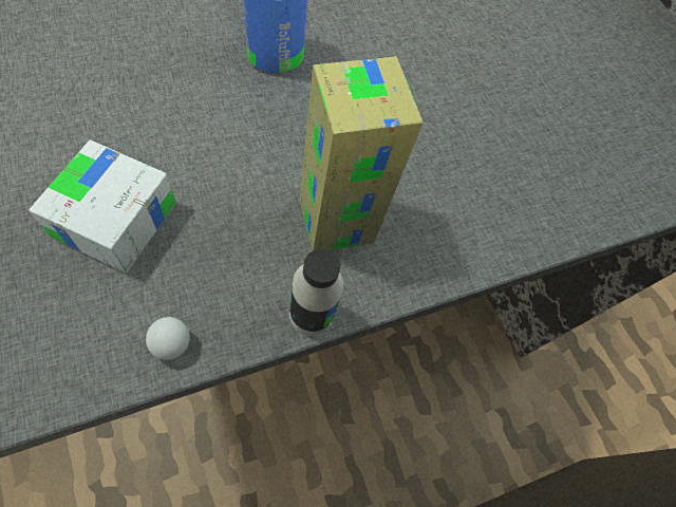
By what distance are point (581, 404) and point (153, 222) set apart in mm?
1348

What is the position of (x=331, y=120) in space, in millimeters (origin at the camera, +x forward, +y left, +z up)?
(364, 6, 98)

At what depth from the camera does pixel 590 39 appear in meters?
0.750

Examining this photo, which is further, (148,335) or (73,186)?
(73,186)

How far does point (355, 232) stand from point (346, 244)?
0.082 feet

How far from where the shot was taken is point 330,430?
1.303 metres

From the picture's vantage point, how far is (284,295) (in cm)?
50.9

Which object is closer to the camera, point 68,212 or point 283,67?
point 68,212

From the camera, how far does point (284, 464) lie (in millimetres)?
1252

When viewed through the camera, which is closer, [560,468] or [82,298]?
[82,298]

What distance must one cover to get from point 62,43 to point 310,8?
0.343m

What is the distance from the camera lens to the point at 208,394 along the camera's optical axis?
4.273 feet

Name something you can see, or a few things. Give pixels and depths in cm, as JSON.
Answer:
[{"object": "box", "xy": [355, 149], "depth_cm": 38.4}, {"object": "bottle", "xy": [316, 293], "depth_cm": 40.7}, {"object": "ball", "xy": [167, 338], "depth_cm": 43.5}]

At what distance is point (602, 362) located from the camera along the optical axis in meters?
1.489

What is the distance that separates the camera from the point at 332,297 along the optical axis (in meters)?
0.417

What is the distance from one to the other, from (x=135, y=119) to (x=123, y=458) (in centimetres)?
96.7

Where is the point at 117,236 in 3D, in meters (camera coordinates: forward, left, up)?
(0.454, 0.210, 0.017)

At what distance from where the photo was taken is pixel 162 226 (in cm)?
52.7
